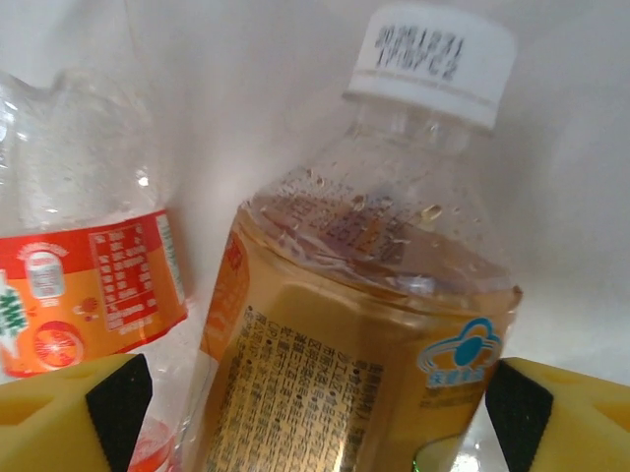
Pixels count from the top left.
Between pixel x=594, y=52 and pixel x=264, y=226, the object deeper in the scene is pixel x=594, y=52.
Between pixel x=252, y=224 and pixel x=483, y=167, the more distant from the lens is pixel x=483, y=167.
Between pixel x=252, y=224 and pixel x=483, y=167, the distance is 0.07 m.
